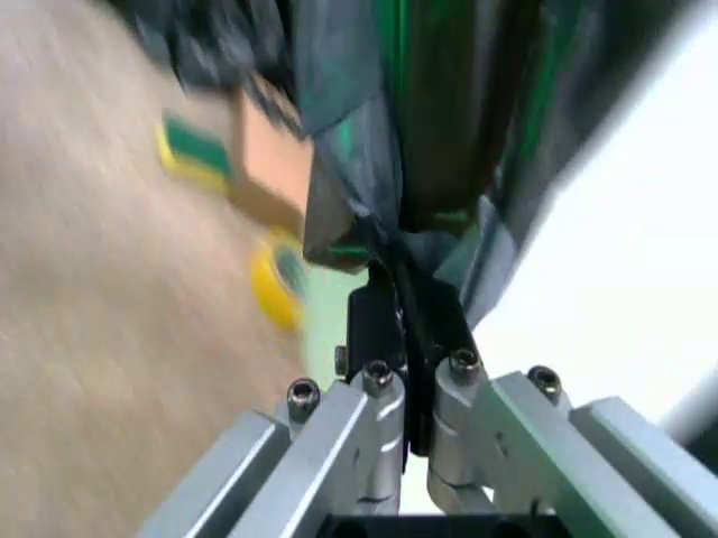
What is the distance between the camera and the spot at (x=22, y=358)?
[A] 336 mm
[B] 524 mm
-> [A]
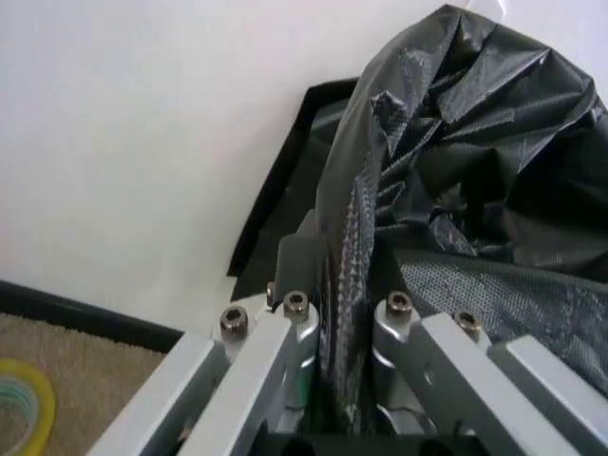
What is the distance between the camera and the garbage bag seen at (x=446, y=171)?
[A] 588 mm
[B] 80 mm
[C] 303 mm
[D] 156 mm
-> [D]
